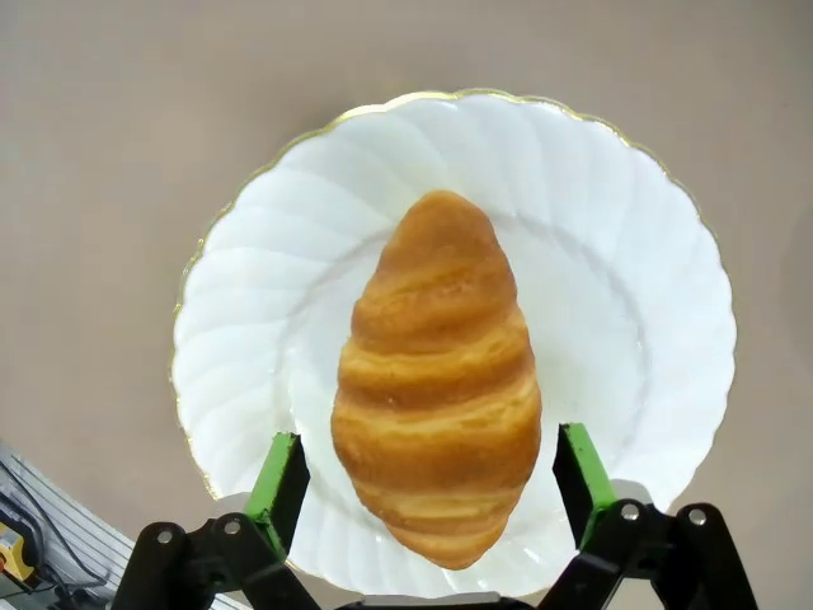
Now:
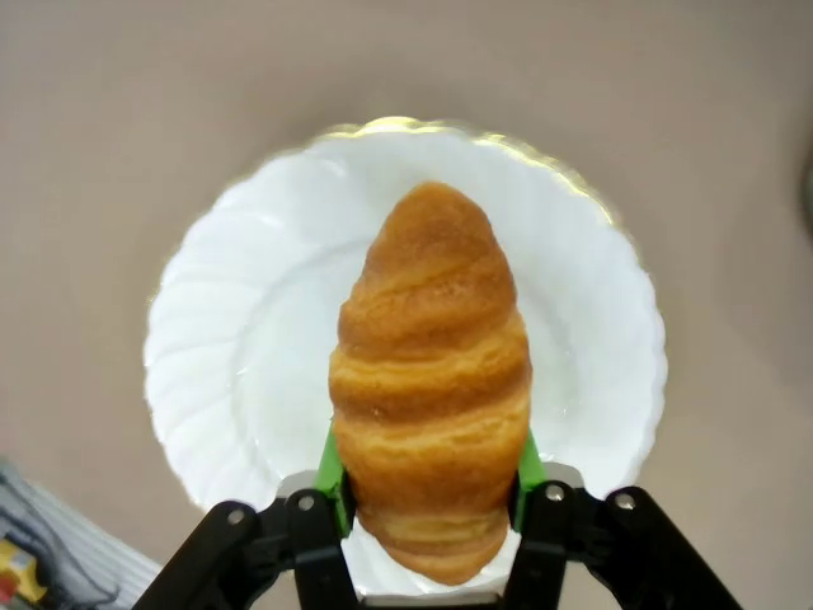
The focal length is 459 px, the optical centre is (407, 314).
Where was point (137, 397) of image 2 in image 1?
[159, 377]
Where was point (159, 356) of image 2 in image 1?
[194, 332]
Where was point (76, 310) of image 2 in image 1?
[93, 274]
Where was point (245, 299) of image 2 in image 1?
[307, 270]
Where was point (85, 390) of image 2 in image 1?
[97, 367]
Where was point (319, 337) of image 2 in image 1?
hidden
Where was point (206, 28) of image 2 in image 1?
out of view
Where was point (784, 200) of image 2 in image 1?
out of view
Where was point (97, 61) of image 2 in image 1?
out of view
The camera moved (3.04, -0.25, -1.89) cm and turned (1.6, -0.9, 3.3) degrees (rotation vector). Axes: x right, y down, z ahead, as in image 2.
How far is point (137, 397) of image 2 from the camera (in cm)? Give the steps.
In image 1: (159, 377)
Lens distortion: too large to triangulate
Depth by eye ≈ 19.4 cm
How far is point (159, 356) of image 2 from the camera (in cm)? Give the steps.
In image 1: (194, 332)
Lens distortion: too large to triangulate
Depth by eye ≈ 17.1 cm
